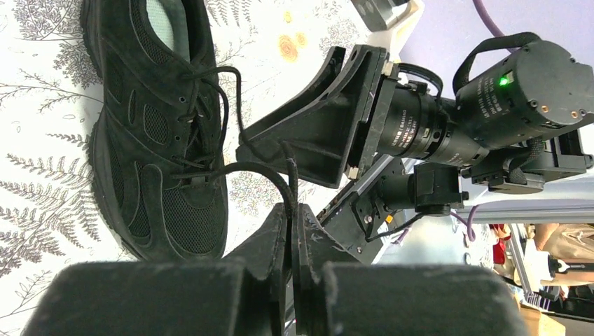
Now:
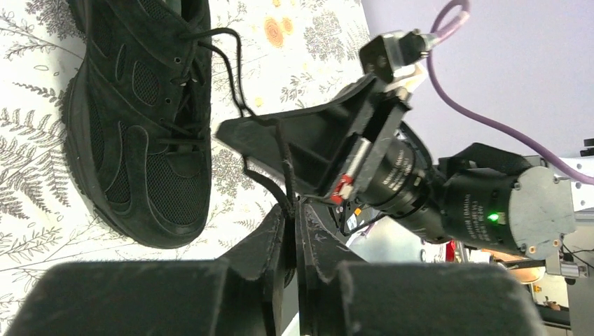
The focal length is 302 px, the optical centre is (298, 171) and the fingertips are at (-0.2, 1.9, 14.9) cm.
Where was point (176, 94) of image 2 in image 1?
[185, 131]
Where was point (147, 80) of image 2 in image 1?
[157, 121]
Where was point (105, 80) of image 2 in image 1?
[120, 124]
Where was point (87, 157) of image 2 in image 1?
[110, 196]
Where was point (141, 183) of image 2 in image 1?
[159, 217]
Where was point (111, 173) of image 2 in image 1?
[131, 210]
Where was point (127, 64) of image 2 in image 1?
[137, 107]
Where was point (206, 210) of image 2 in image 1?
[224, 236]
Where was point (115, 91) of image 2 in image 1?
[130, 134]
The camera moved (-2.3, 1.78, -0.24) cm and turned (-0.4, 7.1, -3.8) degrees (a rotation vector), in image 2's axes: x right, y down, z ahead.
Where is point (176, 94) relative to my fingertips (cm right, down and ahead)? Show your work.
Match in image 1: (185, 131)
Lens distortion: small
Corrected for the turn = (185, 131) rotated by (0.4, -7.1, 3.8) degrees = (143, 117)
Disparity in x = 143 - 176 = -33 px
Pixels from centre = 143 - 298 = -155 px
Depth = (focal length * move right - pixels from centre * move ahead) / disparity = (302 * (-2.3) - (-155) * (-0.24)) / (-33) = (-694.6 - 37.2) / (-33) = -731.8 / (-33) = 22.2 cm
Right of the camera = (x - centre x) * depth / focal length = (176 - 298) * 22.2 / 302 = -9.0 cm
Down from the camera = (y - centre y) * depth / focal length = (94 - 171) * 22.2 / 302 = -5.7 cm
Offset = (right, down, depth) - fingertips = (-9.0, -5.7, 22.2) - (-0.2, 1.9, 14.9) = (-8.8, -7.6, 7.3) cm
Between the fingers? no
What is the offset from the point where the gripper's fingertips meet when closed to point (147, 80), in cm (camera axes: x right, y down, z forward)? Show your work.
Match in image 1: (157, 121)
Lens distortion: small
Corrected for the turn = (157, 121) rotated by (0.4, -7.1, 3.8) degrees = (112, 104)
Disparity in x = 112 - 147 = -35 px
Pixels from centre = 112 - 298 = -186 px
Depth = (focal length * move right - pixels from centre * move ahead) / disparity = (302 * (-2.3) - (-186) * (-0.24)) / (-35) = (-694.6 - 44.64) / (-35) = -739.24 / (-35) = 21.1 cm
Right of the camera: about -10.7 cm
Down from the camera: about -6.4 cm
Offset = (right, down, depth) - fingertips = (-10.7, -6.4, 21.1) - (-0.2, 1.9, 14.9) = (-10.5, -8.3, 6.2) cm
Between the fingers? no
